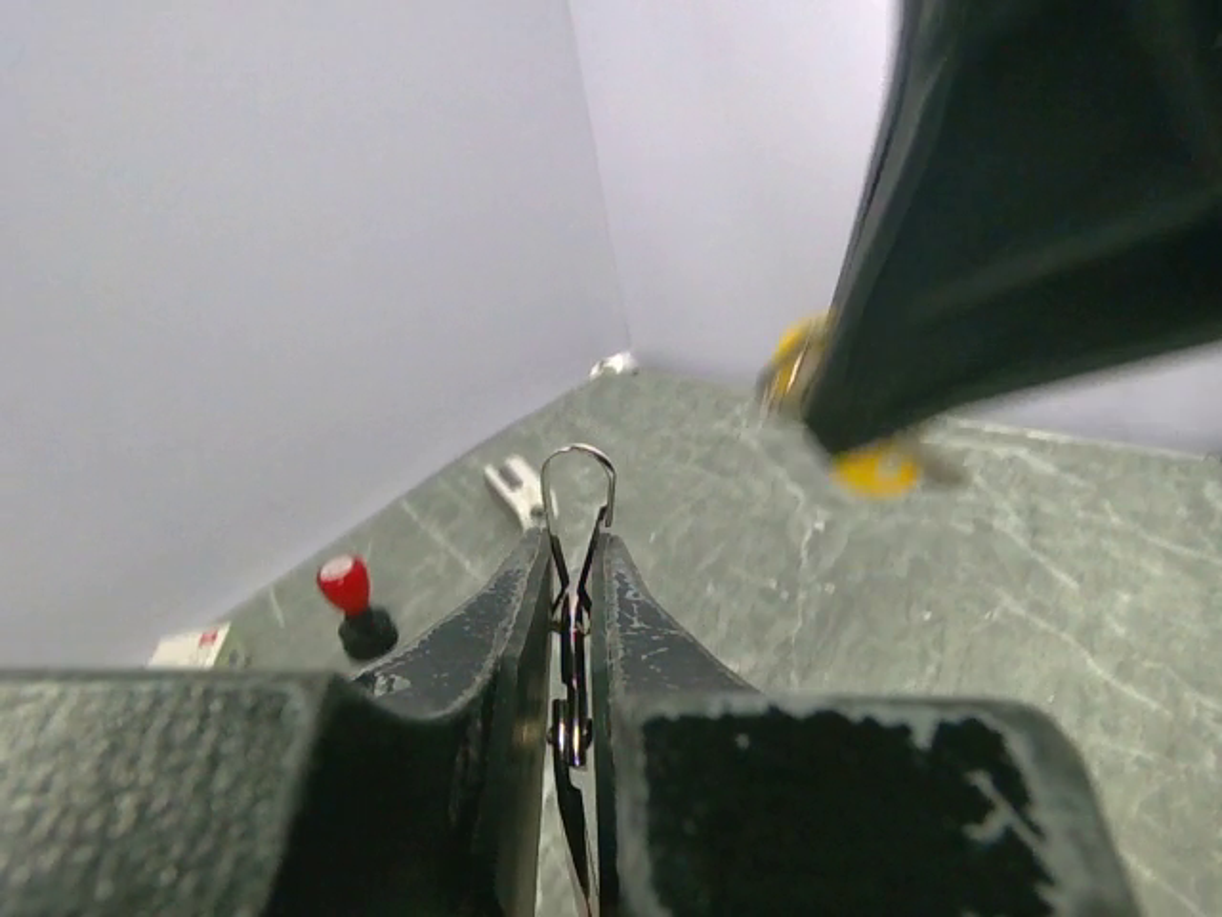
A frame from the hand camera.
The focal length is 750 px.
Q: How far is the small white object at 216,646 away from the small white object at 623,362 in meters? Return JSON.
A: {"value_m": 0.601}
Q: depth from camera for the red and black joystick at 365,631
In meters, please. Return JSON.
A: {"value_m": 0.545}
